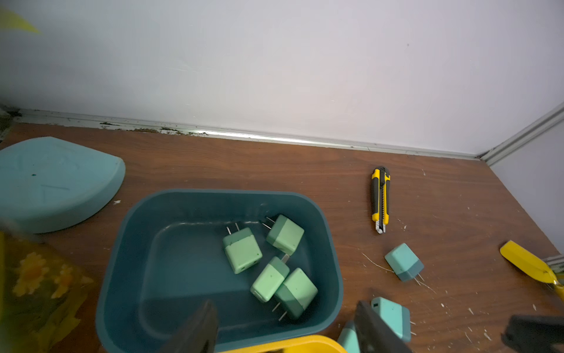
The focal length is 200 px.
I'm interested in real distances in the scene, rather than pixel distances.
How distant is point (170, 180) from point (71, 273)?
173 millimetres

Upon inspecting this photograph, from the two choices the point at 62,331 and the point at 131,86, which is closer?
the point at 62,331

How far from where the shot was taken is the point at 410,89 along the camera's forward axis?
41.8cm

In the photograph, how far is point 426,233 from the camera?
407 mm

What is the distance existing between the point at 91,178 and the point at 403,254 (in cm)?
49.0

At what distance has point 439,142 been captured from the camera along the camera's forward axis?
22.43 inches

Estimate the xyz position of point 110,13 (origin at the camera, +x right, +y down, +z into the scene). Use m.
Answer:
(-0.231, -0.225, 0.268)

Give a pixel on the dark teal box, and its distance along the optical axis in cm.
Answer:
(213, 193), 26.2 cm

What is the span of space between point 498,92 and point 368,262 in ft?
1.620

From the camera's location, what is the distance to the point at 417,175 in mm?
505

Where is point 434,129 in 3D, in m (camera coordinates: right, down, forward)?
(0.405, -0.154, 0.525)

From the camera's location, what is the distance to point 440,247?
1.301 feet

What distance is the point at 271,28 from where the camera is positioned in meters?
0.302

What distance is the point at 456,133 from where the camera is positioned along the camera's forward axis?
1.802 ft

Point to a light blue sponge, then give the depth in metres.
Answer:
[51, 180], 0.261 metres

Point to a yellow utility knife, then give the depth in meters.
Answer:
(379, 199), 0.405 meters

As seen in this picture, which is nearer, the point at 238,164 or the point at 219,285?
the point at 219,285

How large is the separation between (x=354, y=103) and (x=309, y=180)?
19.0cm

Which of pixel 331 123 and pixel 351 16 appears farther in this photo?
pixel 331 123

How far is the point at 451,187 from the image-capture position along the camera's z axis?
0.518m
